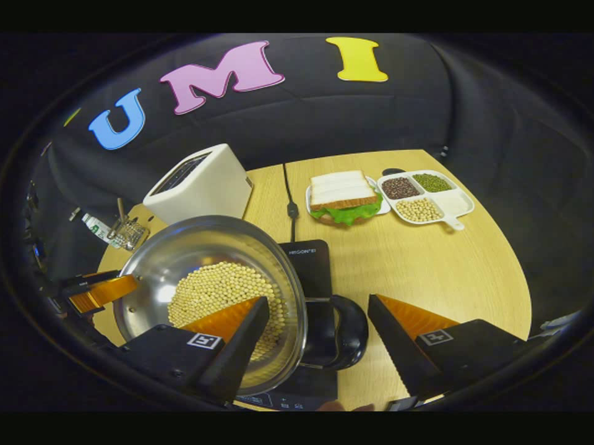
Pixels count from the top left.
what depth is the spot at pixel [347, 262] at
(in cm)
22.8
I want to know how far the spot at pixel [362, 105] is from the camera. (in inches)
17.1
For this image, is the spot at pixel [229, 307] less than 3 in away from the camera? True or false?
false
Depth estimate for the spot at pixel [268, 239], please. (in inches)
6.1
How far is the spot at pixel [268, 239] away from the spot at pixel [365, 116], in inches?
22.2
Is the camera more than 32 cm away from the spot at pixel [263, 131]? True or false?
true
